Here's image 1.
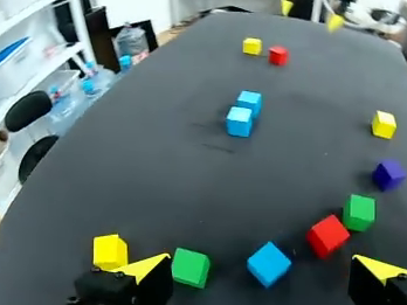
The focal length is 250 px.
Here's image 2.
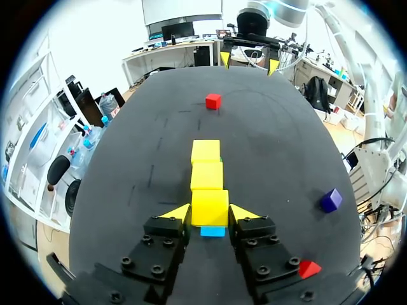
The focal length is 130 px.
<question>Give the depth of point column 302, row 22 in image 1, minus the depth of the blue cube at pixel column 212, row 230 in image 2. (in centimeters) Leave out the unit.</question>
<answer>56</answer>
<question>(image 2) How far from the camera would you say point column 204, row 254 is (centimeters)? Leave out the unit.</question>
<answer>15</answer>
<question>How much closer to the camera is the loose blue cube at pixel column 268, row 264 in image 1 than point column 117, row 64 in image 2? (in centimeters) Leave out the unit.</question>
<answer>144</answer>
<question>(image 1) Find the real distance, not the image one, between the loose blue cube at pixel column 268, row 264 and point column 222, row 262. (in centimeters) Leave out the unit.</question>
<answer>6</answer>
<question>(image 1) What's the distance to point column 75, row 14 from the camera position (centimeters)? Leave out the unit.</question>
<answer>129</answer>
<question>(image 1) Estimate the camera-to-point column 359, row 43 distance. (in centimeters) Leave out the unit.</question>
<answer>58</answer>
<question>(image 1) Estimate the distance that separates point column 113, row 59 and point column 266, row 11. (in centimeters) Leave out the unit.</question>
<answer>223</answer>
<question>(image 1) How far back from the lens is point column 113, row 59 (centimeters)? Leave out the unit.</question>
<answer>181</answer>
